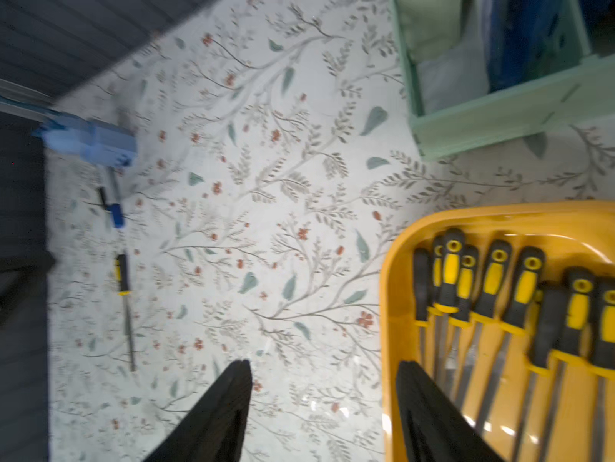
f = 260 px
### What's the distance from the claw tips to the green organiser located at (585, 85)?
19.5 centimetres

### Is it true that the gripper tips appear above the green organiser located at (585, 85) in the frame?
no

